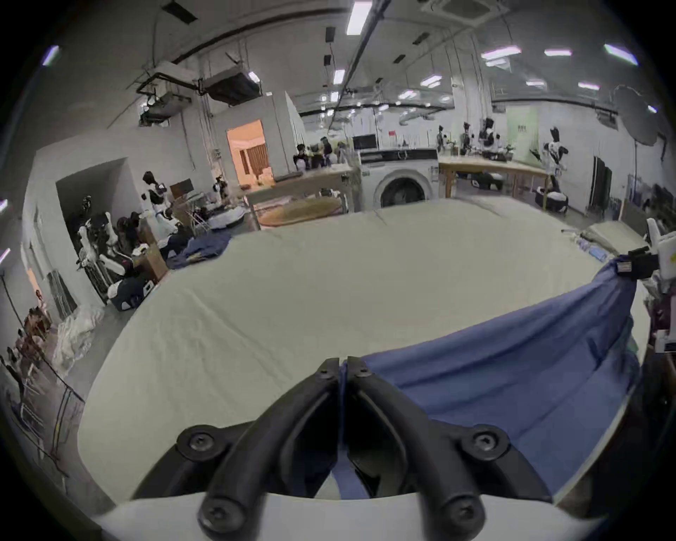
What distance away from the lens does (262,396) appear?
25.3 centimetres

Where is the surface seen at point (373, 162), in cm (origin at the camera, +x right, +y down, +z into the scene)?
(22.8, -71.0, 117.2)

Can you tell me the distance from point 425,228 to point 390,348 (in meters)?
0.520

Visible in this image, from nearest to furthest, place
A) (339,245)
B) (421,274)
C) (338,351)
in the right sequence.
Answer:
(338,351)
(421,274)
(339,245)

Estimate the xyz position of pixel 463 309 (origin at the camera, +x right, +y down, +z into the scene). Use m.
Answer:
(0.247, 0.075, 0.341)

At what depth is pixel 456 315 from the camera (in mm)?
333

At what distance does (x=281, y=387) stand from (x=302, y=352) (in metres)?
0.073

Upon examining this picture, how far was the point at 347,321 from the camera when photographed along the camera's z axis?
0.365m

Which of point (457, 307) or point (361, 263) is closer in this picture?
point (457, 307)

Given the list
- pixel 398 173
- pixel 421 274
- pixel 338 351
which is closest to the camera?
pixel 338 351

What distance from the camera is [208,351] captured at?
1.083 ft

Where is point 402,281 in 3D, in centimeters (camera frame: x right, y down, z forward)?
(14.6, 2.3, 44.3)

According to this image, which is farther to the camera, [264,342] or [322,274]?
[322,274]

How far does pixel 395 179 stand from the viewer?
123.6 cm

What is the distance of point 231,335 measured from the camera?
36.5cm

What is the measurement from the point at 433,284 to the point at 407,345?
7.04 inches

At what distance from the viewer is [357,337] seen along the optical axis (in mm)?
332

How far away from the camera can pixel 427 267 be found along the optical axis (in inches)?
18.68

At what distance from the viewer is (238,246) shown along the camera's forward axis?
2.586 ft

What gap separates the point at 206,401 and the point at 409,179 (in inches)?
58.68

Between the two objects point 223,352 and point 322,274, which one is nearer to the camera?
point 223,352

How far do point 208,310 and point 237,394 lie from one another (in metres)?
0.272

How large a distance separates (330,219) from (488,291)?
70.8 centimetres
